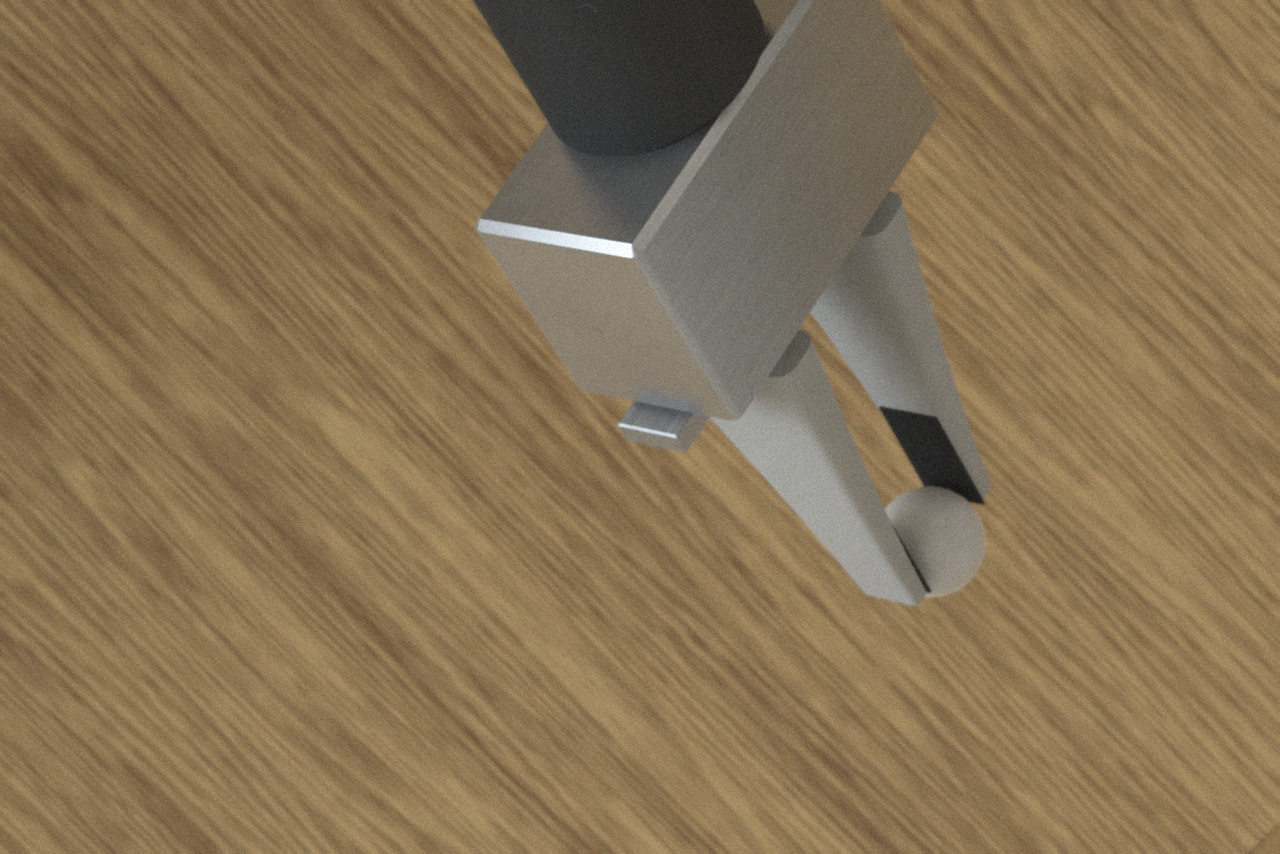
the spot at pixel (x=812, y=215) vs the spot at pixel (x=28, y=135), which is further away
Answer: the spot at pixel (x=28, y=135)
In terms of distance from the camera, does the spot at pixel (x=59, y=359) exceed the ball at (x=939, y=536)?
Answer: yep
Depth estimate for the spot at pixel (x=446, y=406), please.
Answer: around 1.22 m
depth of the spot at pixel (x=940, y=90)
Answer: around 1.22 m
The spot at pixel (x=464, y=55) is less than 2 m from camera, true?
Answer: yep
